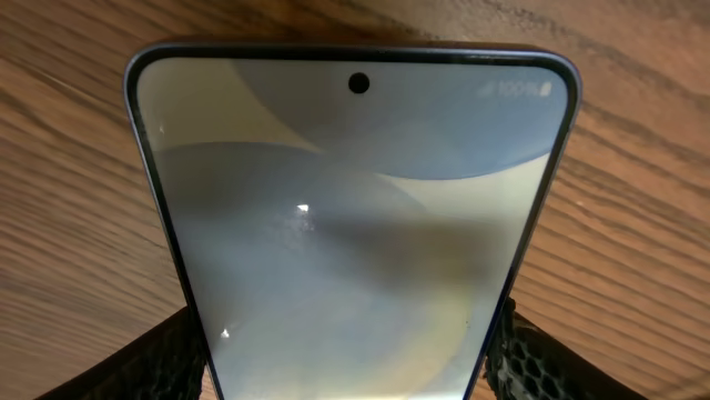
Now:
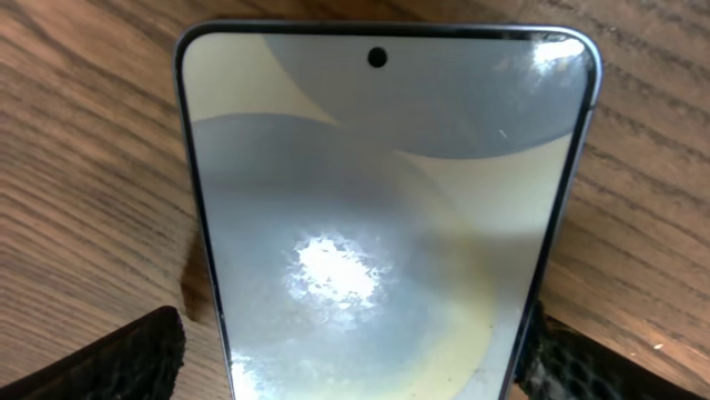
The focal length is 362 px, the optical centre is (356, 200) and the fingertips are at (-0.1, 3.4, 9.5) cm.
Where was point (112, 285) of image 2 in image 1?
[85, 292]
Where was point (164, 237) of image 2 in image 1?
[129, 256]
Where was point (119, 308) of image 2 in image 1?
[91, 310]
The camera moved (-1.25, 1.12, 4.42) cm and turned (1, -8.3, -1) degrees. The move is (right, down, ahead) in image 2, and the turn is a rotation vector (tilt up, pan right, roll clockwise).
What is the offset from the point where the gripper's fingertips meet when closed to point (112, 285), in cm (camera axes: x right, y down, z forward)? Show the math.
Same point in image 1: (85, 292)
Lens distortion: small
With the camera's turn undone = (85, 292) rotated by (-1, 8.3, 1) degrees = (157, 286)
Disparity in x = 157 − 112 = 45 px
Pixels from centre = 157 − 356 = -199 px
Depth = (focal length × move right − pixels from centre × move ahead) / disparity = (362 × (-1.25) − (-199) × 4.42) / 45 = (-452.5 − (-879.58)) / 45 = 427.08 / 45 = 9.5 cm
Right of the camera = (x − centre x) × depth / focal length = (112 − 356) × 9.5 / 362 = -6.4 cm
Down from the camera = (y − centre y) × depth / focal length = (285 − 200) × 9.5 / 362 = 2.2 cm
From the fingertips = (right, down, depth) − fingertips = (-6.4, 2.2, 9.5) − (-0.1, 3.4, 9.5) = (-6.3, -1.2, 0.0) cm
Between the fingers? no
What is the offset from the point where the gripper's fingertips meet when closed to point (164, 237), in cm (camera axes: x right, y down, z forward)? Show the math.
Same point in image 1: (129, 256)
Lens distortion: small
With the camera's turn undone = (129, 256) rotated by (-1, 8.3, 1) degrees = (195, 255)
Disparity in x = 195 − 164 = 31 px
Pixels from centre = 195 − 356 = -161 px
Depth = (focal length × move right − pixels from centre × move ahead) / disparity = (362 × (-1.25) − (-161) × 4.42) / 31 = (-452.5 − (-711.62)) / 31 = 259.12 / 31 = 8.4 cm
Right of the camera = (x − centre x) × depth / focal length = (164 − 356) × 8.4 / 362 = -4.5 cm
Down from the camera = (y − centre y) × depth / focal length = (237 − 200) × 8.4 / 362 = 0.9 cm
From the fingertips = (right, down, depth) − fingertips = (-4.5, 0.9, 8.4) − (-0.1, 3.4, 9.5) = (-4.4, -2.5, -1.1) cm
Between the fingers? no
